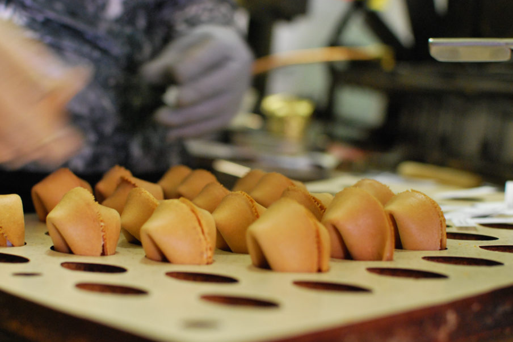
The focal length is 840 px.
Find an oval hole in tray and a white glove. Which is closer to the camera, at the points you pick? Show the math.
Oval hole in tray: at (406, 273), depth ≈ 47.6 cm
White glove: at (202, 80), depth ≈ 78.7 cm
Depths: 47.6 < 78.7
Closer to the camera: oval hole in tray
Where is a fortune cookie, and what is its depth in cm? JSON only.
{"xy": [289, 239], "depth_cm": 45.6}
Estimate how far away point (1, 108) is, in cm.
47.6
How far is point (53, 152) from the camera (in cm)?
51.4
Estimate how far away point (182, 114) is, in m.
0.782
